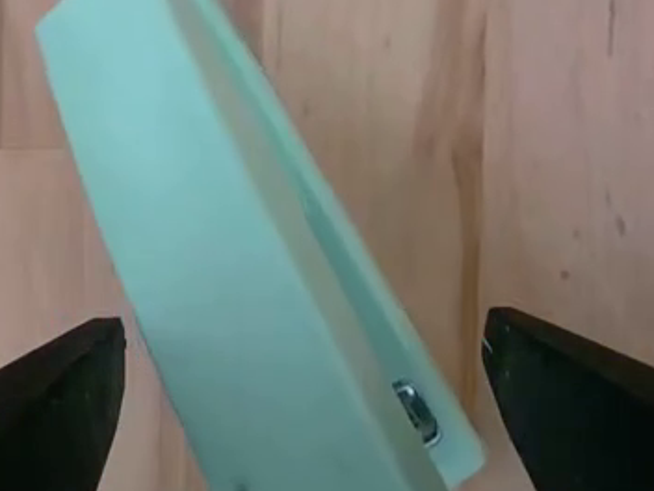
> hey which is further back, the spot at pixel (469, 369) or the mint stapler at (262, 265)
The spot at pixel (469, 369).
> What's the z-distance of the spot at pixel (606, 359) from the camera?
8.9 centimeters.
> The spot at pixel (396, 13) from the mint stapler at (262, 265), distance?
6.9 centimeters.
> What's the depth of the spot at pixel (396, 13) in this frame?
12.6 centimeters.
> For this image, determine the depth of the spot at pixel (301, 315).
8.4 centimeters.
